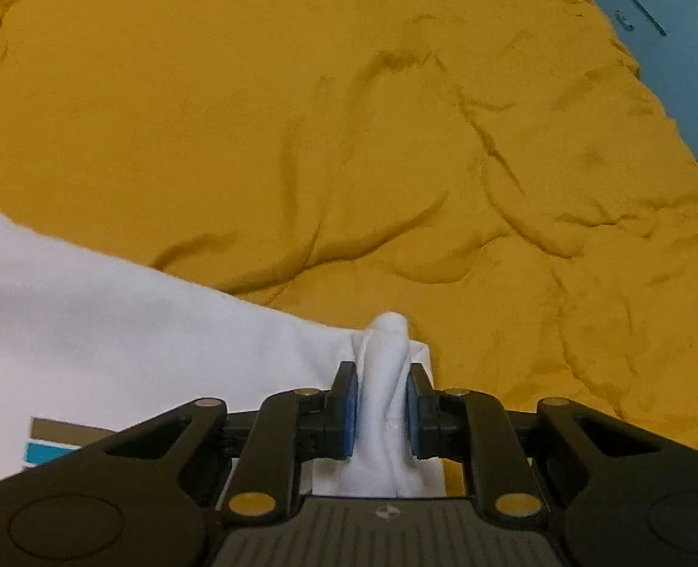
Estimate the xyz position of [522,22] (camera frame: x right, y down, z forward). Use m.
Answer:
(0.195, -0.300, 0.428)

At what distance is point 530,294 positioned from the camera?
249 mm

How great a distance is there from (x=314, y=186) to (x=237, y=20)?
0.160 meters

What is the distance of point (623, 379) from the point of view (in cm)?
24.4

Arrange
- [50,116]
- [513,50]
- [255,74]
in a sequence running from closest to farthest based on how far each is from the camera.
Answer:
1. [50,116]
2. [255,74]
3. [513,50]

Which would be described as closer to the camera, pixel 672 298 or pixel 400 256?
pixel 400 256

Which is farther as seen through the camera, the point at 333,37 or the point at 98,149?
the point at 333,37

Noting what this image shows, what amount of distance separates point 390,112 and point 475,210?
86mm

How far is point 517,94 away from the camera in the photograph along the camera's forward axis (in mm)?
344

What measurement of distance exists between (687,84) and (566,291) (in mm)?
1352

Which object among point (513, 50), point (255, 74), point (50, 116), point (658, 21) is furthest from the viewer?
point (658, 21)

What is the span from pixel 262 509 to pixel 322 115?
241mm

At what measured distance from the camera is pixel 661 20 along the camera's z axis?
3.466ft

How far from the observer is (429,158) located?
27.2cm

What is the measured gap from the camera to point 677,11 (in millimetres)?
979

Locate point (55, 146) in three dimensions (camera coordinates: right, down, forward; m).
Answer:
(-0.165, -0.072, 0.204)

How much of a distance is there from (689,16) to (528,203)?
1395 millimetres

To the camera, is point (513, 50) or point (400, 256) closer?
point (400, 256)

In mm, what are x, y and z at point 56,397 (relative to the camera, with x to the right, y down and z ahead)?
(-129, 51, 164)

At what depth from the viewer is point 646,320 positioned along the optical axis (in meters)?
0.271

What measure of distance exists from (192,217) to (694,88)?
1502 mm

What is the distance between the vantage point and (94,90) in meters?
0.224

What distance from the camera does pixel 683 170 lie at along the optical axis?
16.08 inches
